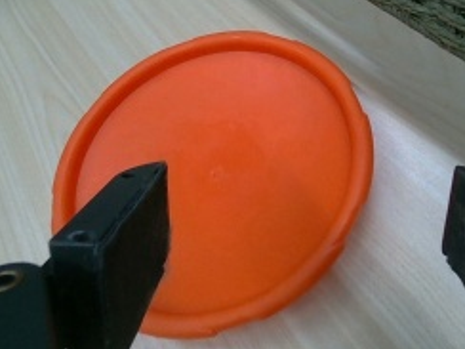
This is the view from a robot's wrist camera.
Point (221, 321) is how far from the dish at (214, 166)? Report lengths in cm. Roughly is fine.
8
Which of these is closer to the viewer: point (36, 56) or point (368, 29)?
point (368, 29)
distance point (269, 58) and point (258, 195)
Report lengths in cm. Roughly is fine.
7
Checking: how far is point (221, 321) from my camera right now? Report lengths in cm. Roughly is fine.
15
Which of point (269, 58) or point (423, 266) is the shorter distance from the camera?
point (423, 266)
